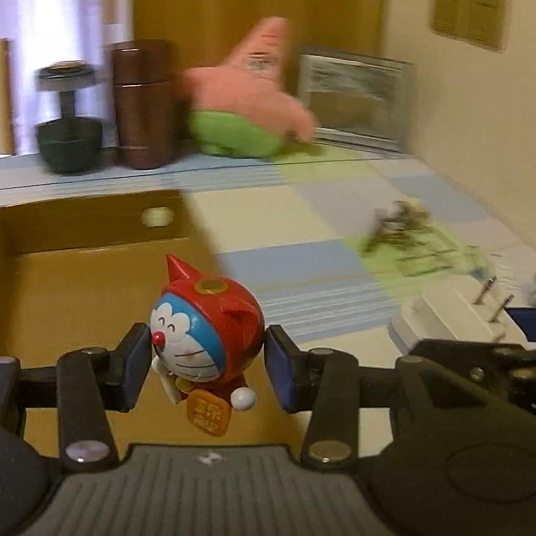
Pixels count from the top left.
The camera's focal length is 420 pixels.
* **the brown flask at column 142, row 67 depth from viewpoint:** 0.564 meters
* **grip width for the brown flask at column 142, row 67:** 0.100 meters
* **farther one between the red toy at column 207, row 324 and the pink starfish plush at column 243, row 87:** the pink starfish plush
